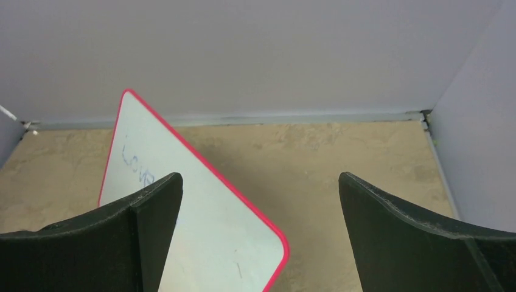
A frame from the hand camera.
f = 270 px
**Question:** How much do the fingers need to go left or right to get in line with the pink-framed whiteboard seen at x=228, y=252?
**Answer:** Just about 43 millimeters left.

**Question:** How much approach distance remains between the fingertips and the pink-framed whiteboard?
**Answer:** 29 millimeters ahead.

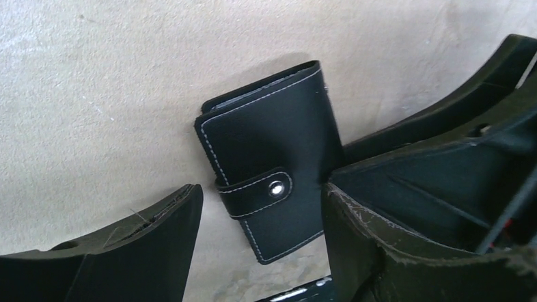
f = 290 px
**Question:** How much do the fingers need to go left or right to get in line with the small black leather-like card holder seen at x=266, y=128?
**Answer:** Just about 3 millimeters right.

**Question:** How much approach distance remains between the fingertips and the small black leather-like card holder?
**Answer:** 29 millimeters ahead.

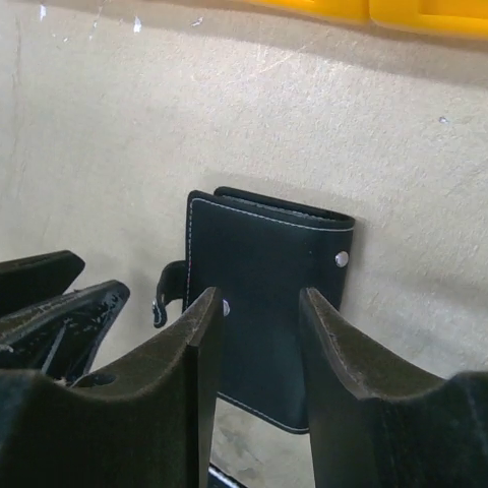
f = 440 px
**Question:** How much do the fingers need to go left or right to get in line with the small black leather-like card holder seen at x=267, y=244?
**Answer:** Just about 3 millimeters right.

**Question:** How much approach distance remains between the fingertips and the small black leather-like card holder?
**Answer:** 40 millimeters ahead.

